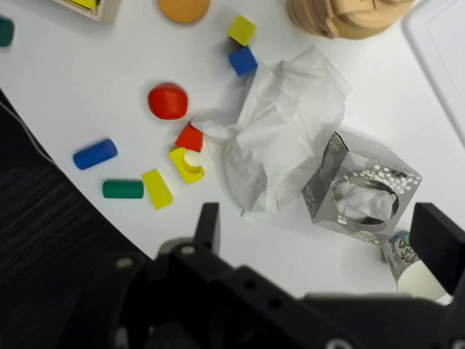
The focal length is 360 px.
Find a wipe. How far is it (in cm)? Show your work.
Pixel: (274, 142)
Edges: (226, 175), (341, 77)
Size in pixels = √((341 − 226)² + (175 − 77)²) = 151 px
True size ≈ 23.9 cm
Depth = focal length × true size ÷ size in pixels = 360 × 23.9 ÷ 151 = 57.0 cm
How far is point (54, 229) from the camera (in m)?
1.517
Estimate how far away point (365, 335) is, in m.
0.083
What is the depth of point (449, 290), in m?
0.133
